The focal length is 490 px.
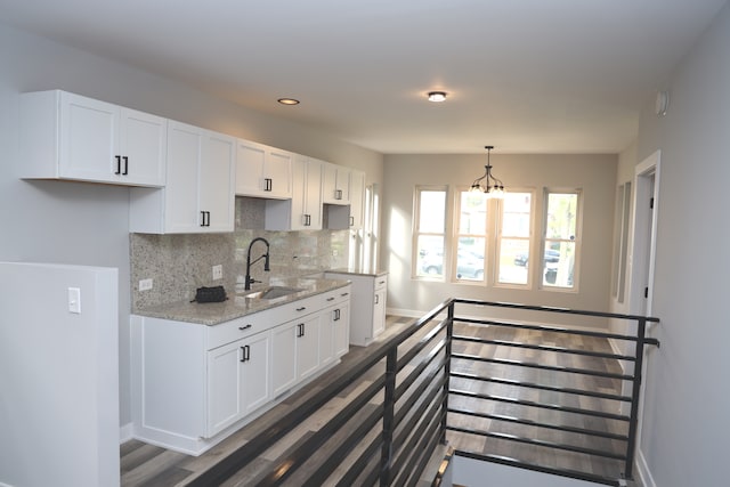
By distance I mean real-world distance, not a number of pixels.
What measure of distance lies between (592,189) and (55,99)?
664 centimetres

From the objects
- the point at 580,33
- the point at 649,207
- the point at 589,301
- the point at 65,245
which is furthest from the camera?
the point at 589,301

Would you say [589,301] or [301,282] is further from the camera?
[589,301]

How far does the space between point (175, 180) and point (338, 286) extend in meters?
2.14

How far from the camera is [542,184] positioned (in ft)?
24.0

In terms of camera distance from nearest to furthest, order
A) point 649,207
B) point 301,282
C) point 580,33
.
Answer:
point 580,33 → point 649,207 → point 301,282

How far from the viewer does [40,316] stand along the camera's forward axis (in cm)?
258

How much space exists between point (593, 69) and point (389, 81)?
52.5 inches

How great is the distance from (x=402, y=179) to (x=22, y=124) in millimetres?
5891

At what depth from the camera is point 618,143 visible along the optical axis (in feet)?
19.5

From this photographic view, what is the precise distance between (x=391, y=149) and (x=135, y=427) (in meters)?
5.21

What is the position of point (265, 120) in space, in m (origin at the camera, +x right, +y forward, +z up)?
(-0.99, 4.86, 1.22)

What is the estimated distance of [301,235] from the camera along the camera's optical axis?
223 inches

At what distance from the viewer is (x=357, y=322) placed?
604 centimetres

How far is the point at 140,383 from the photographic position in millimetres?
3410

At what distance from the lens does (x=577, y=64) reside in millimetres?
3008

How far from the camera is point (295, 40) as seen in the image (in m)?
2.75

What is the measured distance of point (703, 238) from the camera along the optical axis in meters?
2.28

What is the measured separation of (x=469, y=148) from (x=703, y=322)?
504cm

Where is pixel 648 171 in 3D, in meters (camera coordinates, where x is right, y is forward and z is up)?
(2.09, 3.63, 0.53)

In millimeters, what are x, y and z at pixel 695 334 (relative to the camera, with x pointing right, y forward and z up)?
(1560, 2324, -431)

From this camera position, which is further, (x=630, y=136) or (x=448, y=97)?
(x=630, y=136)

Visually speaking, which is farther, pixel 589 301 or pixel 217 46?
pixel 589 301
